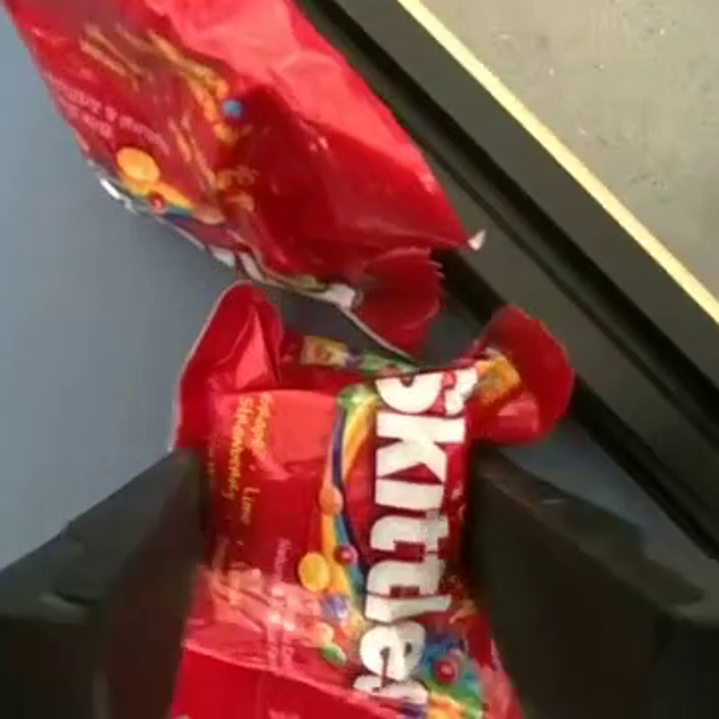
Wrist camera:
> What's the distance from my viewpoint to the red candy wrapper at x=336, y=620, in centimeters?
Depth: 9.0 cm.
> need the TCP aimed at the red candy wrapper at x=336, y=620, camera frame up or down?
Looks like down.
